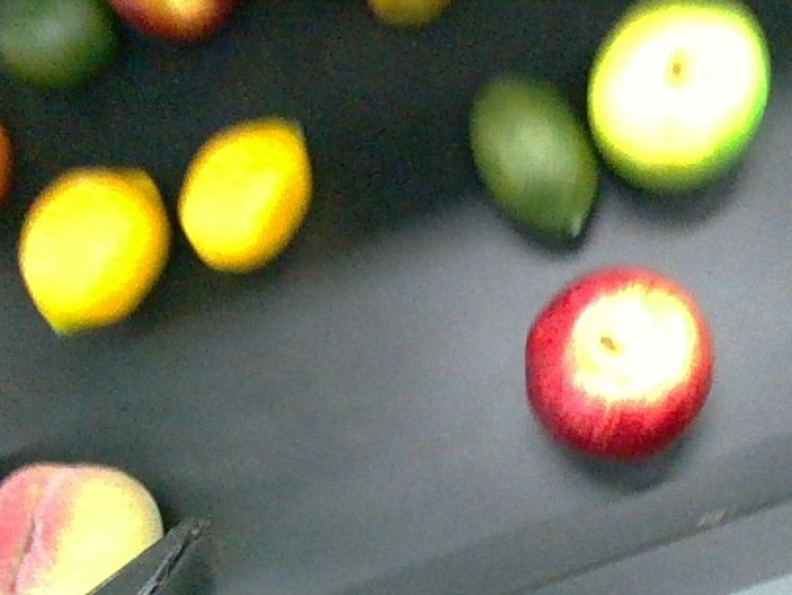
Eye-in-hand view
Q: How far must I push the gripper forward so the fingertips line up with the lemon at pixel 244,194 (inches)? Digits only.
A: 12.3
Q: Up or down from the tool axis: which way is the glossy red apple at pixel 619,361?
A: down
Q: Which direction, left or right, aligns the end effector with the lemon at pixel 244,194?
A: left
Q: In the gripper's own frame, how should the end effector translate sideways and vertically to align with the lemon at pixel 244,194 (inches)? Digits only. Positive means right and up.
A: [-5.1, -1.9]
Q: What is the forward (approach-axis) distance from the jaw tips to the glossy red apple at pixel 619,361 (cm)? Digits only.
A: 20.1
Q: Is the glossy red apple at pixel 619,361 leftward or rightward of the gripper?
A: right
